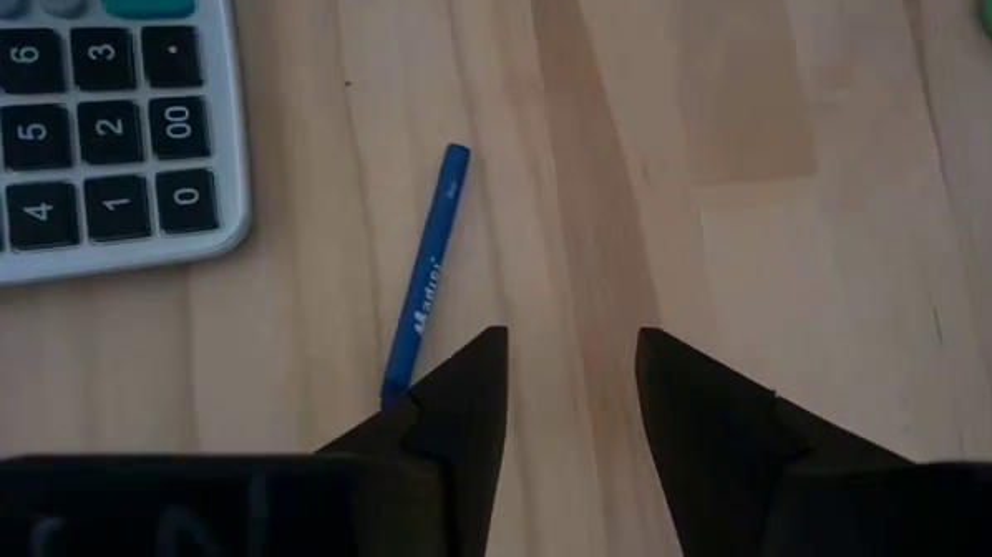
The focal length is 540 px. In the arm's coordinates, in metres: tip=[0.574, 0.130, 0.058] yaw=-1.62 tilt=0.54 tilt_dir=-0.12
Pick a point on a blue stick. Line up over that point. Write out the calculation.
Blue stick: at (422, 290)
Where the gripper would land: (558, 360)
Gap right in the picture: about -0.042 m
Gap up in the picture: about 0.021 m
Picture right, in the arm's axes = (cos(yaw), sin(yaw)) = (cos(-1.62), sin(-1.62)) = (-0.049, -0.999)
Picture up, in the arm's axes = (-sin(yaw), cos(yaw)) = (0.999, -0.049)
Move = gap right * picture right + gap up * picture up = -0.042 * (-0.049, -0.999) + 0.021 * (0.999, -0.049) = (0.023, 0.041) m
New position = tip + move = (0.574, 0.130) + (0.023, 0.041) = (0.597, 0.171) m
Length of the move = sqrt(0.023^2 + 0.041^2) = 0.047 m
Lined up already (within 0.02 m)? 0.047 >= 0.02, so no
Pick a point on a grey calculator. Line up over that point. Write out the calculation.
Grey calculator: at (123, 145)
Where the gripper would land: (558, 360)
Gap right in the picture: about -0.123 m
Gap up in the picture: about 0.059 m
Picture right, in the arm's axes = (cos(yaw), sin(yaw)) = (cos(-1.62), sin(-1.62)) = (-0.049, -0.999)
Picture up, in the arm's axes = (-sin(yaw), cos(yaw)) = (0.999, -0.049)
Move = gap right * picture right + gap up * picture up = -0.123 * (-0.049, -0.999) + 0.059 * (0.999, -0.049) = (0.065, 0.120) m
New position = tip + move = (0.574, 0.130) + (0.065, 0.120) = (0.639, 0.250) m
Length of the move = sqrt(0.065^2 + 0.120^2) = 0.136 m
Lined up already (within 0.02 m)? 0.136 >= 0.02, so no
